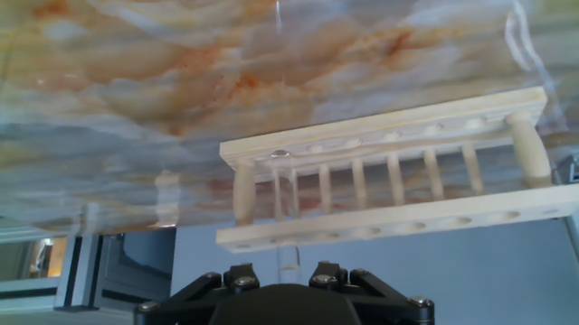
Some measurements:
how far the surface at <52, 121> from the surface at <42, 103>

I'd say 2.2 cm.

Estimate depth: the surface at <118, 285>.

Its depth is about 65.2 cm.

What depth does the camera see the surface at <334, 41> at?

It's roughly 22.4 cm from the lens.

